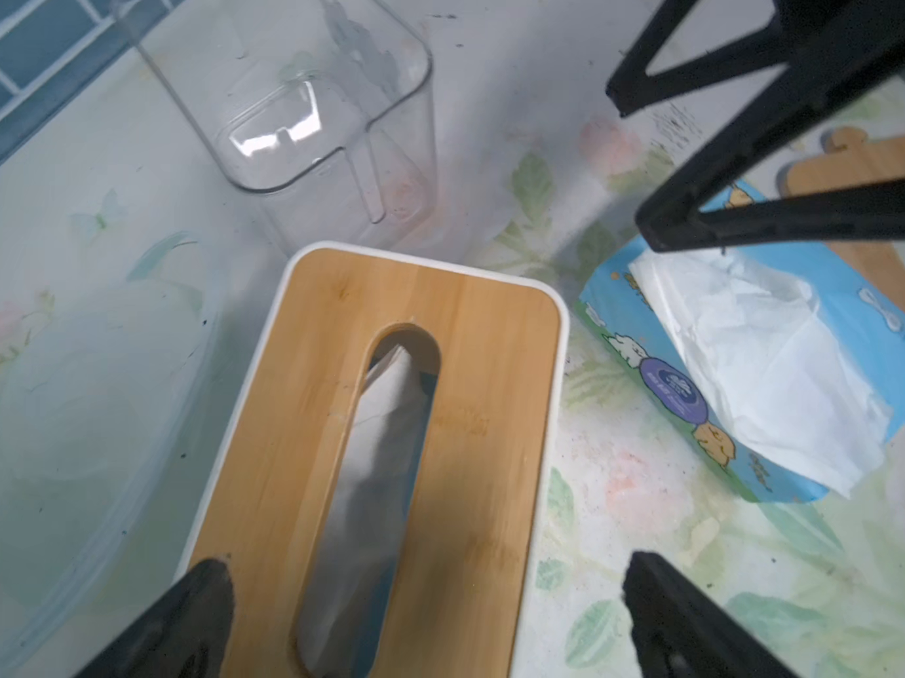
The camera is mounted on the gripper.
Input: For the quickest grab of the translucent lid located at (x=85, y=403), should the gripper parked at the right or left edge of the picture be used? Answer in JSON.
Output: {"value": "left"}
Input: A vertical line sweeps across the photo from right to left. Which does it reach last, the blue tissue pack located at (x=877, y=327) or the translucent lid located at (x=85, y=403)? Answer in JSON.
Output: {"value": "the translucent lid"}
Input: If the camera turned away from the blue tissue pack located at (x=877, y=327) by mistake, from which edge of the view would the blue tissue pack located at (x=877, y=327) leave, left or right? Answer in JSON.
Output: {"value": "right"}
